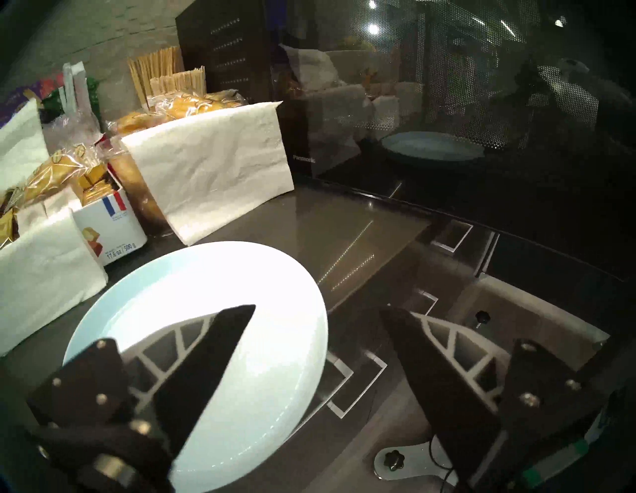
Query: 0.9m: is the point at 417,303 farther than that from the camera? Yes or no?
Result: No.
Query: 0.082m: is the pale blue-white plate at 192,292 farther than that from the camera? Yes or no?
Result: Yes.
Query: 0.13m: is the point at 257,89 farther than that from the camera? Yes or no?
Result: Yes.
